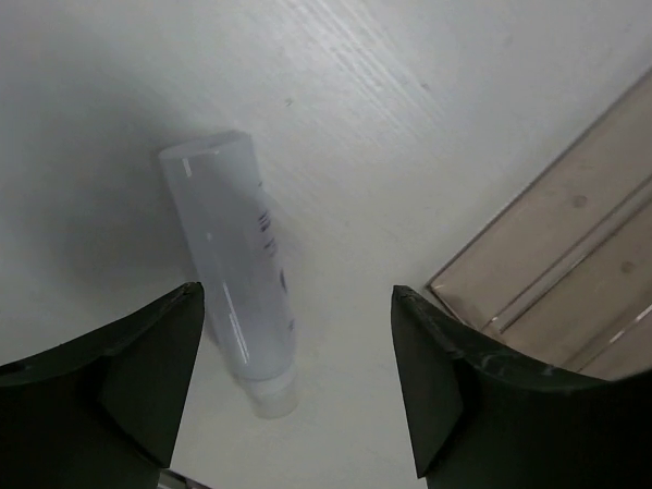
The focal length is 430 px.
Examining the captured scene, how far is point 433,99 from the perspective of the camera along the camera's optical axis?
0.237m

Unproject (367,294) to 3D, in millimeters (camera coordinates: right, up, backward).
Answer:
(26, -32, -276)

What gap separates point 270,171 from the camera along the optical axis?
231mm

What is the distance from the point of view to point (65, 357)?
0.080m

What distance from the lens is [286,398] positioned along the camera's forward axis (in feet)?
0.930

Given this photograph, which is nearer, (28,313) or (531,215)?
(28,313)

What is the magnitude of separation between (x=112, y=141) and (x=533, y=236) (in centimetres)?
26.2

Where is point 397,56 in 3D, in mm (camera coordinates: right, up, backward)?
(37, 98, -224)

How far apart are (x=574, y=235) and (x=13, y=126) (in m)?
0.336

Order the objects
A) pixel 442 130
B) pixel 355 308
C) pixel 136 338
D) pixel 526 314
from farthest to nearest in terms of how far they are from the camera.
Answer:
pixel 526 314
pixel 355 308
pixel 442 130
pixel 136 338

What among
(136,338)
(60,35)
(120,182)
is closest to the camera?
(136,338)

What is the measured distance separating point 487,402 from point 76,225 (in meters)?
0.219

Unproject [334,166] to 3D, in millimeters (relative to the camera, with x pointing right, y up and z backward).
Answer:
(5, 44, -239)

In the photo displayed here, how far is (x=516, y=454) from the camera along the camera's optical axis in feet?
0.200

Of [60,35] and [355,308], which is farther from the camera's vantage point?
[355,308]

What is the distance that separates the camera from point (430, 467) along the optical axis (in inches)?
3.98

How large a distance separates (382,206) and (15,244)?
0.656 feet

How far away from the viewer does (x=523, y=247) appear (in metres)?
0.290

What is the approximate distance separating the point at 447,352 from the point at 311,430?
0.832ft

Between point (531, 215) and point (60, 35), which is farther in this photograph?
point (531, 215)

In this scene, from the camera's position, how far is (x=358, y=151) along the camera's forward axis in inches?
9.40

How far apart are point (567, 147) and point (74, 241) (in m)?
0.294

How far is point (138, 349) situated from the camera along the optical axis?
94mm
